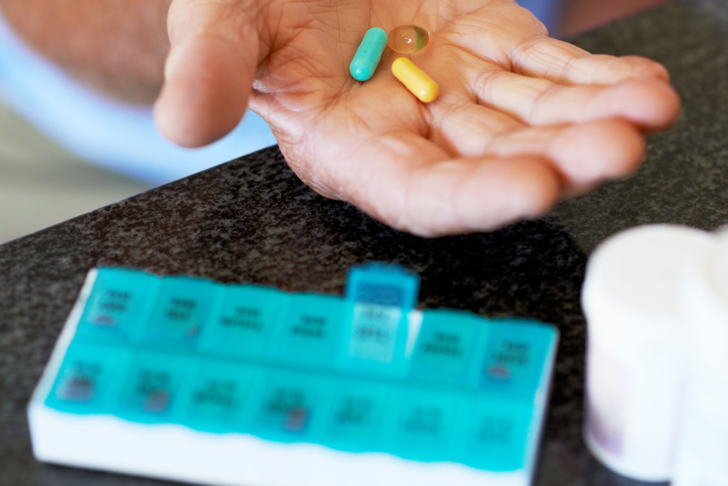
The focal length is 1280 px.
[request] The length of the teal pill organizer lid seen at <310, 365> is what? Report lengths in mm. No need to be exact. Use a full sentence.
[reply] The maximum extent of the teal pill organizer lid seen at <310, 365> is roughly 158 mm.
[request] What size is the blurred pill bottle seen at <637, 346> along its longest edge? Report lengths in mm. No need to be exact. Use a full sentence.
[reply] A ruler laid along the blurred pill bottle seen at <637, 346> would read about 76 mm.
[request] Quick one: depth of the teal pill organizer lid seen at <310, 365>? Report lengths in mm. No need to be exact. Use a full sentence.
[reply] The camera's distance to the teal pill organizer lid seen at <310, 365> comes out to 414 mm.
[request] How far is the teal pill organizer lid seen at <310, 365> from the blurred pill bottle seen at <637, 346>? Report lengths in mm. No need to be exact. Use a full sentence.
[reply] The actual distance between the teal pill organizer lid seen at <310, 365> and the blurred pill bottle seen at <637, 346> is close to 109 mm.
